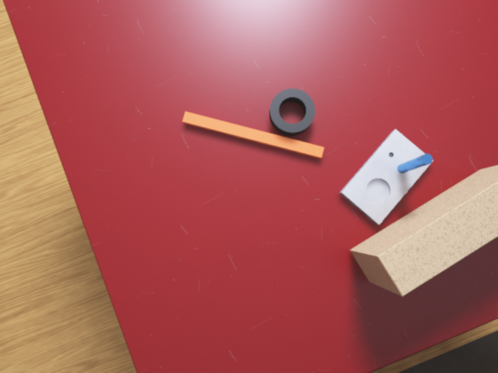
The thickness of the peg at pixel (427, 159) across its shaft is 11 mm.
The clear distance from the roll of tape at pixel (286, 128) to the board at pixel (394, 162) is 79 mm.
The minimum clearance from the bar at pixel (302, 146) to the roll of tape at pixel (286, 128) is 4 mm.
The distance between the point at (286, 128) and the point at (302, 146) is 29 mm.
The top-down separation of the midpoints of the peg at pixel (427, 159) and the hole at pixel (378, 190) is 38 mm.
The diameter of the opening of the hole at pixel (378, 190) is 29 mm.
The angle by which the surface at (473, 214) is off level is 0°.
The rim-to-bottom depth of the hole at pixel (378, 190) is 5 mm.
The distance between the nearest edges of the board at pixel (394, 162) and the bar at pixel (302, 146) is 44 mm.
